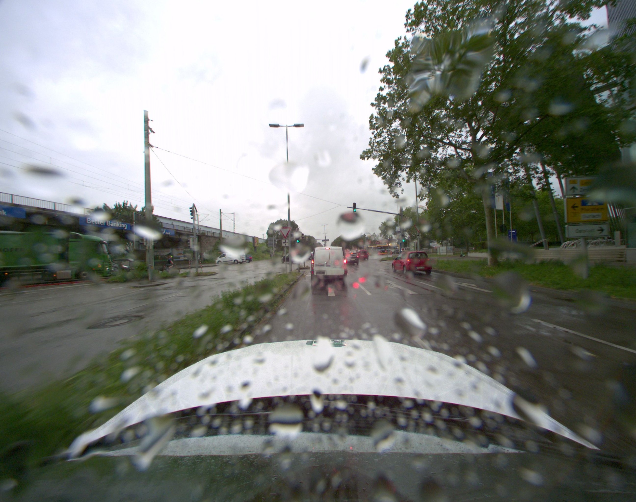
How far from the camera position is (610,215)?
8668 millimetres

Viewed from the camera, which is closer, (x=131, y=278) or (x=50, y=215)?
(x=131, y=278)

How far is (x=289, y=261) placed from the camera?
1593cm

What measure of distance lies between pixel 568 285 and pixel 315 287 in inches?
350

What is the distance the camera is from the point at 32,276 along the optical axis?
1742cm

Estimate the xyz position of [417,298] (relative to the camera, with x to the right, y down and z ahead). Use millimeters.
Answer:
(2914, 1495, 7335)

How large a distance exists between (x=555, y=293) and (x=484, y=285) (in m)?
2.22

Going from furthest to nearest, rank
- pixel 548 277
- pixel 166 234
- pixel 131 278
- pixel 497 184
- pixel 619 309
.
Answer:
1. pixel 166 234
2. pixel 131 278
3. pixel 497 184
4. pixel 548 277
5. pixel 619 309

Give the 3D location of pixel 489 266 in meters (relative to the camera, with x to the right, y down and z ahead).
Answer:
(9.46, 0.94, 13.45)

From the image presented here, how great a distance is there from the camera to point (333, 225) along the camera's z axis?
10.7 m

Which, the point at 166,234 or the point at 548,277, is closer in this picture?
the point at 548,277

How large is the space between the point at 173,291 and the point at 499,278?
74.5ft

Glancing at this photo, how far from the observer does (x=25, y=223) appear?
73.5ft

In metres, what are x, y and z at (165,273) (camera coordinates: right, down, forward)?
(-12.33, 1.89, 18.75)

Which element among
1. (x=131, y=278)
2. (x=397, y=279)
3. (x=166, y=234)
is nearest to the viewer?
(x=397, y=279)

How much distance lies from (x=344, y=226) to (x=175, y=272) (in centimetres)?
1551

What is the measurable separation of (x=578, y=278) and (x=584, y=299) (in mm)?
2060

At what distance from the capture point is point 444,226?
44.2m

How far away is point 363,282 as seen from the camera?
37.8ft

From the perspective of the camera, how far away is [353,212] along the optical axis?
22642 millimetres

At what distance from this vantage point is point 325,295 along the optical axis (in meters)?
10.6

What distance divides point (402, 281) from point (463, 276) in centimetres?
403

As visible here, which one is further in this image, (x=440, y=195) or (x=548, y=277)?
(x=440, y=195)
